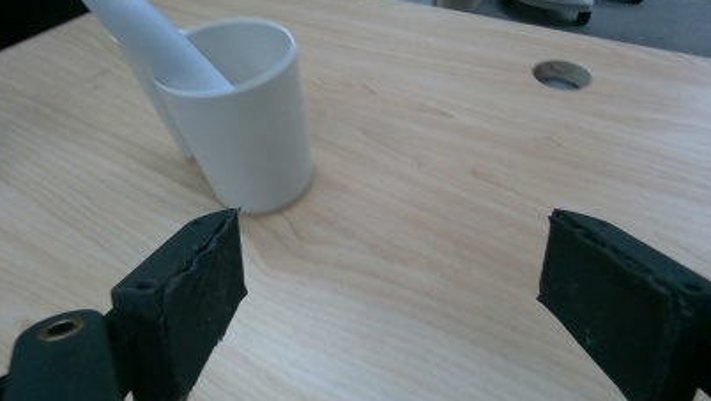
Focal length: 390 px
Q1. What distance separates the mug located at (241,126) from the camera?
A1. about 20.0 cm

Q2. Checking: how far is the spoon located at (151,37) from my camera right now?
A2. about 19.1 cm

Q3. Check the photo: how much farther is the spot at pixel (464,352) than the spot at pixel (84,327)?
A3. about 12.8 cm

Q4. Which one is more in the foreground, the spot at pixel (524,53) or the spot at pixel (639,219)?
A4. the spot at pixel (639,219)

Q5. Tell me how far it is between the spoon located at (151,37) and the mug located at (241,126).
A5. about 6.1 cm

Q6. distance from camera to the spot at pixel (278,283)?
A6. about 22.1 cm

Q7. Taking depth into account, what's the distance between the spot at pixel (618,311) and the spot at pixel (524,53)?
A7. about 36.0 cm

